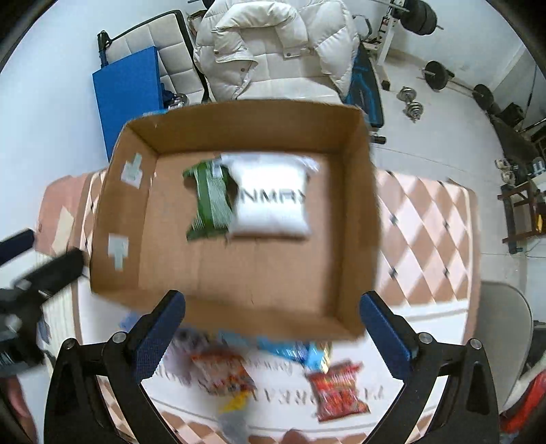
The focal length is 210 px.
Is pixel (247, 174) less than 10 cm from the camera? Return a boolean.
false
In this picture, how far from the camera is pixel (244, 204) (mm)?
240 mm
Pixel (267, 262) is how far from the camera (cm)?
28.7 cm
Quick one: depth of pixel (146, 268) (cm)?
29.8 cm
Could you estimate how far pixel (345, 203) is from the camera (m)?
0.281 m
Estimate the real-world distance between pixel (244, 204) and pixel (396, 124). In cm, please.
133.2 cm
